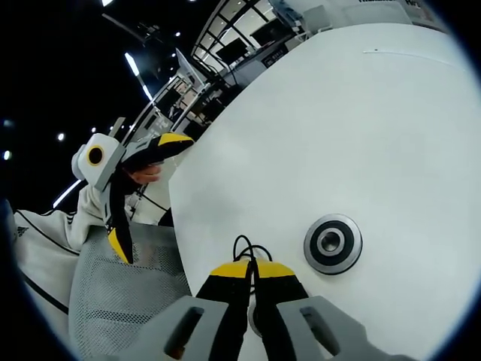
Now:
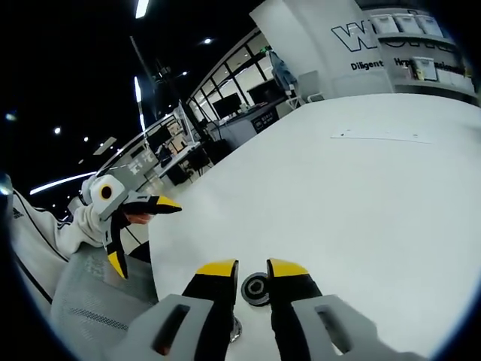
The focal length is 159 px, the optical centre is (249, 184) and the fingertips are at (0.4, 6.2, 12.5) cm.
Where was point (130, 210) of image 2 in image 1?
[133, 168]
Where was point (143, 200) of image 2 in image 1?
[142, 148]
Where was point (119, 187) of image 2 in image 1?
[112, 144]
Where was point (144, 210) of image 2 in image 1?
[147, 160]
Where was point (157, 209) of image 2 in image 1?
[161, 152]
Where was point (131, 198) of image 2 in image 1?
[130, 152]
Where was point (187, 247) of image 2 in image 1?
[211, 196]
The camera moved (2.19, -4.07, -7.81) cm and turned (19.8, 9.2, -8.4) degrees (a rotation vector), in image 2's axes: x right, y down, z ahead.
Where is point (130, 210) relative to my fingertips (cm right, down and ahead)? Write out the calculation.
In image 1: (133, 168)
Lens distortion: too large to triangulate
Depth by eye: about 24.1 cm
Right of the camera: about -22.9 cm
Down from the camera: about 5.1 cm
From the fingertips = (right, down, depth) - fingertips = (-22.9, 5.1, 24.1) - (0.4, 6.2, 12.5) = (-23.3, -1.1, 11.6) cm
If I closed now, would that point be between the fingertips? no
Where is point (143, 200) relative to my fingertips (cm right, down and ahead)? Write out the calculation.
In image 1: (142, 148)
Lens distortion: too large to triangulate
Depth by eye: about 24.3 cm
Right of the camera: about -19.3 cm
Down from the camera: about 2.9 cm
From the fingertips = (right, down, depth) - fingertips = (-19.3, 2.9, 24.3) - (0.4, 6.2, 12.5) = (-19.7, -3.3, 11.8) cm
If I closed now, would that point be between the fingertips? no
